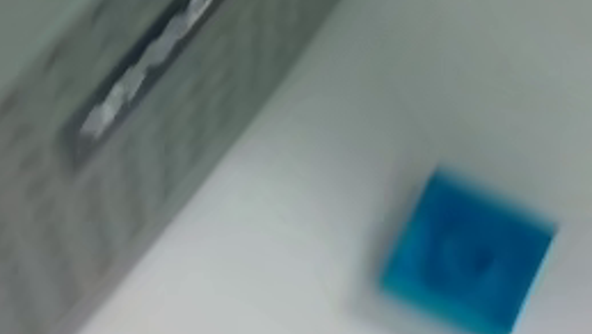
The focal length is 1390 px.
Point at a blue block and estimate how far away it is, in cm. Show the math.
Pixel: (465, 261)
Opposite edges: (407, 228), (528, 288)
Size in pixels = sqrt((528 - 407)**2 + (288 - 228)**2) = 135 px
True size ~ 3.0 cm
Depth = focal length * true size / size in pixels = 1390 * 3.0 / 135 = 30.9 cm
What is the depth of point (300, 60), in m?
0.351
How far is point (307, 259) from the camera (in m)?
0.326
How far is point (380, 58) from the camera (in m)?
0.354
